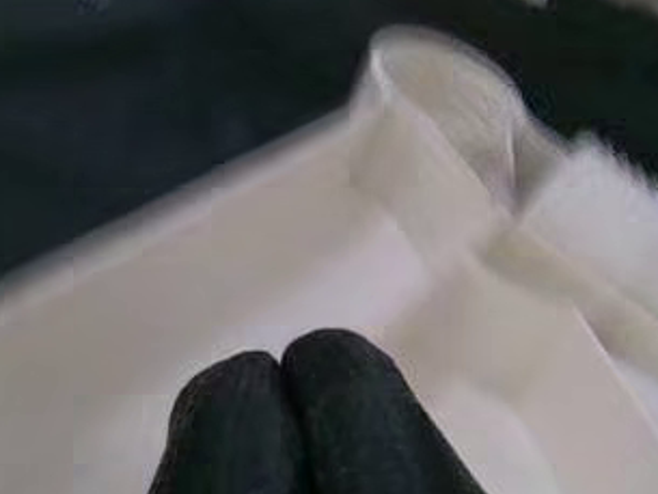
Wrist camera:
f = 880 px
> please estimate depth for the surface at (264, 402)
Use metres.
0.074 m.
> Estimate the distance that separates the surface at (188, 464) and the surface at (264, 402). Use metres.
0.009 m.
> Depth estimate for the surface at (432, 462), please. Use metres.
0.069 m.
